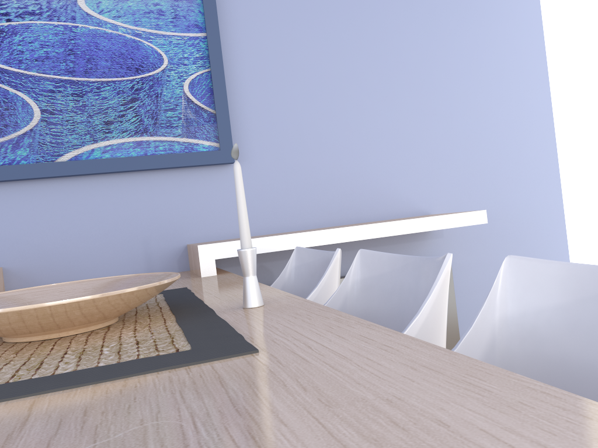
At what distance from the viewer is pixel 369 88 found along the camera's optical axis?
2696mm

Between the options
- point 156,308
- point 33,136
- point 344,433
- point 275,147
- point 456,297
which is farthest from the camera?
point 456,297

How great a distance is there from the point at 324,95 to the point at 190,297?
1.59 m

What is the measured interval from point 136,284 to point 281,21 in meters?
1.78

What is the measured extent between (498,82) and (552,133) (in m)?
0.46

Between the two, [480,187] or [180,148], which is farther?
[480,187]

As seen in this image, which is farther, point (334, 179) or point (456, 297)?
point (456, 297)

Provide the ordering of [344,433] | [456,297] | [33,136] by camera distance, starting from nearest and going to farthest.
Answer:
[344,433] < [33,136] < [456,297]

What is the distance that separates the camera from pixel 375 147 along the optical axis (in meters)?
2.70

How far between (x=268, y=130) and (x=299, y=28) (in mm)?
551

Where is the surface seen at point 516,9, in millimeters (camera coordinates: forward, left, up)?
(2987, -1255, 1241)

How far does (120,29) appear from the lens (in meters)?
2.27

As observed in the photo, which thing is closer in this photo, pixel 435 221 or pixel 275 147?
pixel 435 221

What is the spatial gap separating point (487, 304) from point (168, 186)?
1.82 meters

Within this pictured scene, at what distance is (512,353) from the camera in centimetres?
81

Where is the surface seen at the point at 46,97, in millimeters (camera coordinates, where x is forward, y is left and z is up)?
(2177, 1062, 532)

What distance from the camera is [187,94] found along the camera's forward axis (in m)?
2.35

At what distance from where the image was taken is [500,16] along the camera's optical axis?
116 inches

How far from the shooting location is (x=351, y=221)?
264 cm

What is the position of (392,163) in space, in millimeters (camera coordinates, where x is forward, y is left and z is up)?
(2723, -493, 318)

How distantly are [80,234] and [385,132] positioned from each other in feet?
5.15

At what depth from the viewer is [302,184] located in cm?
257

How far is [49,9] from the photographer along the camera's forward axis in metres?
2.19
